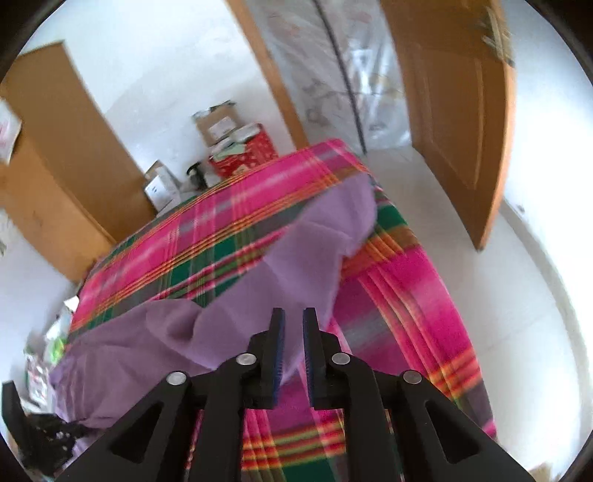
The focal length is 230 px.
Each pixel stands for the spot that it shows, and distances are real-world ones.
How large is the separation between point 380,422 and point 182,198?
1.355 metres

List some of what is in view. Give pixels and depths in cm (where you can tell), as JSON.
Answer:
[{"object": "red box", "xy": [248, 156], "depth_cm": 96.1}, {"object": "plaid cover", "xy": [400, 297], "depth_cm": 17.2}, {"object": "wooden wardrobe", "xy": [56, 167]}, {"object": "purple garment", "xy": [297, 260]}]

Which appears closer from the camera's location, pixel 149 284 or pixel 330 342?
pixel 330 342

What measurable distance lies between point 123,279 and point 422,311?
491 mm

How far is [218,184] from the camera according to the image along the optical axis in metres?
0.429

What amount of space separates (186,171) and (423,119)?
4.905ft

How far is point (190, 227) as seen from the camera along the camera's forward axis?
367 mm

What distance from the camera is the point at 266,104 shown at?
99.5cm

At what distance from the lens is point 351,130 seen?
1.430 meters

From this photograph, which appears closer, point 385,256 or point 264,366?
point 264,366

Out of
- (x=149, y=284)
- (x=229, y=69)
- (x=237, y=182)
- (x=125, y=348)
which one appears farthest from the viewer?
(x=229, y=69)

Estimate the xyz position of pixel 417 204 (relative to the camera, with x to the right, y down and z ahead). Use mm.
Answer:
(665, -274, 1107)

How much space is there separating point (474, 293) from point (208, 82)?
158.2 centimetres

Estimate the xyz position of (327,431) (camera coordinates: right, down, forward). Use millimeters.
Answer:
(23, 129, 129)

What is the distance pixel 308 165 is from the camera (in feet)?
1.156

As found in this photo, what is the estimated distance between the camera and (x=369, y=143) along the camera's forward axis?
1.511 m

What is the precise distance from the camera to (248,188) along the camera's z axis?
1.226 ft

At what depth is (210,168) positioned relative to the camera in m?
1.231
